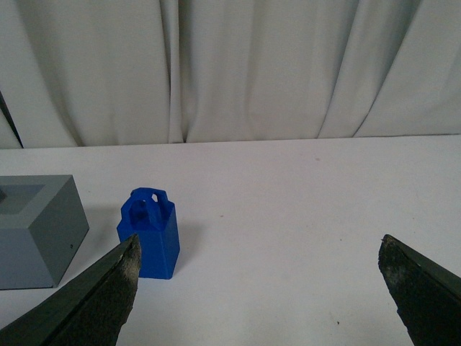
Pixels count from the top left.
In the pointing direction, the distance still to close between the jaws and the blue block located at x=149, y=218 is 13.7 cm.
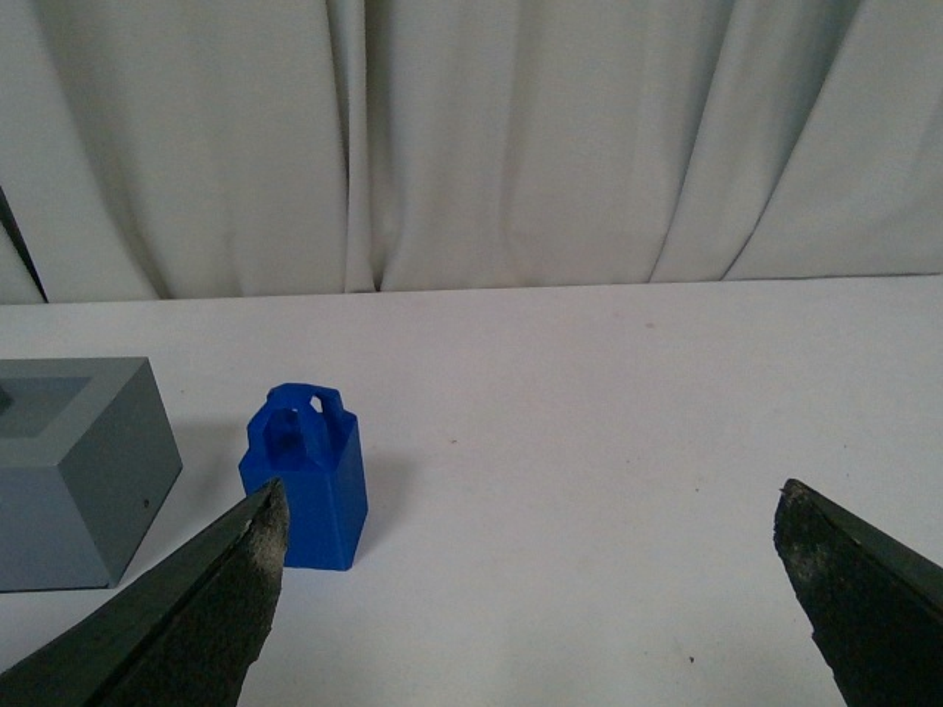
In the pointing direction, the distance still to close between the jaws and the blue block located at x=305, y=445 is 13.7 cm.
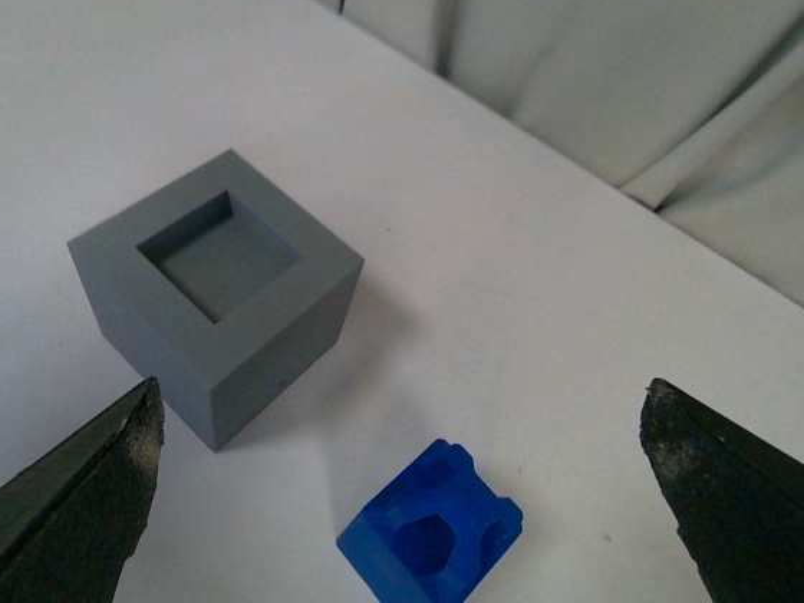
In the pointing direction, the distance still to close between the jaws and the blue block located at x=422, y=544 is 5.3 cm.
